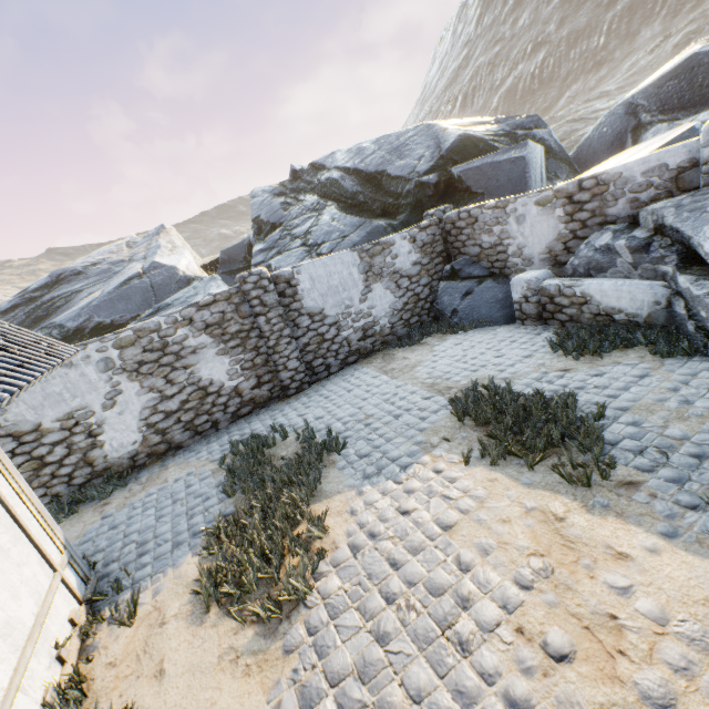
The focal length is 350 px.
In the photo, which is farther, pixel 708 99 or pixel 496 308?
pixel 708 99

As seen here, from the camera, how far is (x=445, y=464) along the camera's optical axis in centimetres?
496

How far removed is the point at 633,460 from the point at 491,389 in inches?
94.5

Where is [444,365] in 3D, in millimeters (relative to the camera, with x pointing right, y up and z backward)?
(2047, -239, -8039)

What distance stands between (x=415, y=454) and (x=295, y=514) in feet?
6.36

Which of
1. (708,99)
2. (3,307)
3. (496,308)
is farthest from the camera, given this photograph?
(3,307)

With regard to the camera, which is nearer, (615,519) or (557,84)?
(615,519)

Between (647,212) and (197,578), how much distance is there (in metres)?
8.99

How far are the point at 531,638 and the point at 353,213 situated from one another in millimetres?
14520

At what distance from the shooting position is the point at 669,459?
3.93 m

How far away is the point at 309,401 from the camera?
27.8 ft

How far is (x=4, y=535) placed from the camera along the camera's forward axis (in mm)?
3764

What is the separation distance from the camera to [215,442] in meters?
7.96

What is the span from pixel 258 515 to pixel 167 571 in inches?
52.9

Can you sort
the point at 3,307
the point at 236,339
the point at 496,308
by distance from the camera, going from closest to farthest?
the point at 236,339 < the point at 496,308 < the point at 3,307

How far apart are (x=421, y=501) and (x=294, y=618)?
6.21ft

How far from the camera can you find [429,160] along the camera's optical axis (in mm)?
13328

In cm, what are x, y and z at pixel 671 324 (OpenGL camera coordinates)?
(555, 53, -620)

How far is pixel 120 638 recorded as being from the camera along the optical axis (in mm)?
3957

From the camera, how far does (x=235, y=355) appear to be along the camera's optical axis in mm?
8453

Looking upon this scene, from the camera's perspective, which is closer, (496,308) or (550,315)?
(550,315)

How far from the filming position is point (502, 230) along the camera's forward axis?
30.0 ft

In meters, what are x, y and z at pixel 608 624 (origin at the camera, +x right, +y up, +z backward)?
(1.96, -2.07, -2.73)
